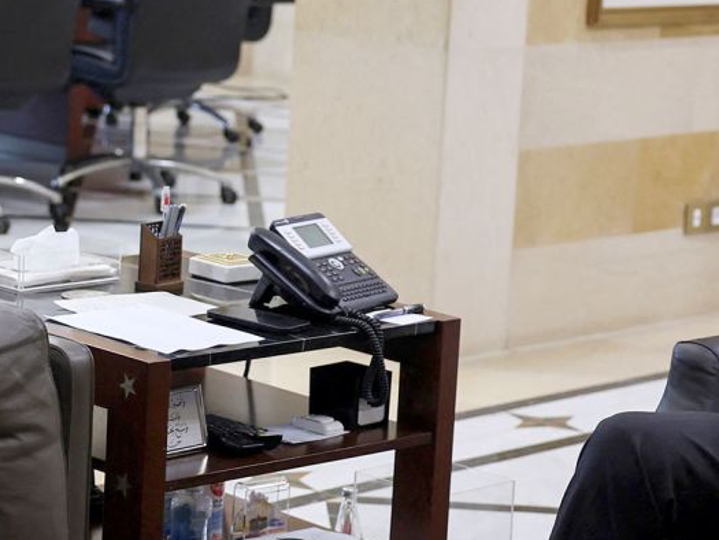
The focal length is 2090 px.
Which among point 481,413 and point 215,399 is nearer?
point 215,399

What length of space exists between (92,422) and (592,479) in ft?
2.44

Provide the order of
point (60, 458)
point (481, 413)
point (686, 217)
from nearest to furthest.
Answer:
point (60, 458), point (481, 413), point (686, 217)

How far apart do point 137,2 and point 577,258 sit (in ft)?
6.48

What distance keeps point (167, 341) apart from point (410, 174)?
250 cm

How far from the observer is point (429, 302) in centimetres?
563

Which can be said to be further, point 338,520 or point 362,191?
point 362,191

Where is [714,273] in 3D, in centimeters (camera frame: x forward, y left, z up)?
(645, -109, -1)

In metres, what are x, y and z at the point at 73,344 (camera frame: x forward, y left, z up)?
(2.97, 0.41, -0.11)

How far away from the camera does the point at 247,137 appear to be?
9.24 m

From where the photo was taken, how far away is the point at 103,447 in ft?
11.1

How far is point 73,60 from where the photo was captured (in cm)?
738

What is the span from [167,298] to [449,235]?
223cm

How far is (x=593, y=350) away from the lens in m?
5.96

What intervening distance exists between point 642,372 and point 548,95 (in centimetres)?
80

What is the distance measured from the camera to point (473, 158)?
5.60 metres

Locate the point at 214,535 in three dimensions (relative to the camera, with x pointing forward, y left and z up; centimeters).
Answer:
(349, 24, -45)

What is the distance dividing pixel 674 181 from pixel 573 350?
642 millimetres

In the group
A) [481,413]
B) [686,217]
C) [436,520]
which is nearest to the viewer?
[436,520]

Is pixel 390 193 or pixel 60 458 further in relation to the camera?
pixel 390 193

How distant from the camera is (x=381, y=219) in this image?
222 inches

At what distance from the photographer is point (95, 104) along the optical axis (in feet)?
29.0

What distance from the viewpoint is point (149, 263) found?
3563 millimetres
